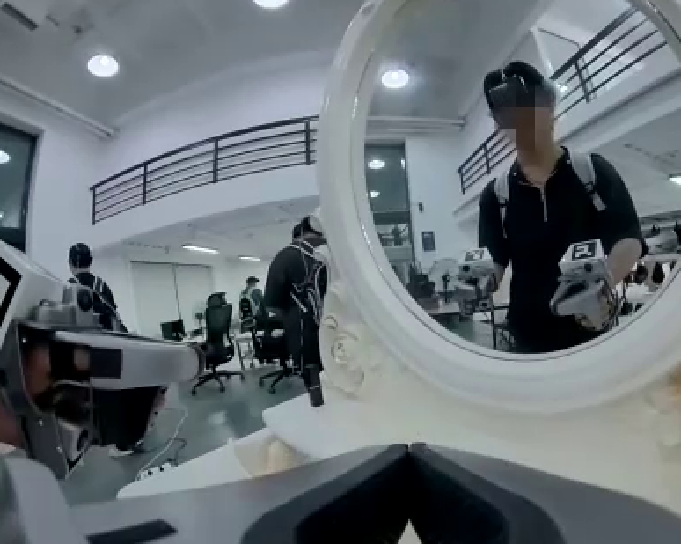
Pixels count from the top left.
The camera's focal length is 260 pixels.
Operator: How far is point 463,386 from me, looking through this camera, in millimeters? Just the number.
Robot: 256
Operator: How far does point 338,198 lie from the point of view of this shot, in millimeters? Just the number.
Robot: 413
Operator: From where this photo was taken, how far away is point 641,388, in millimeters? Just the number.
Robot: 118
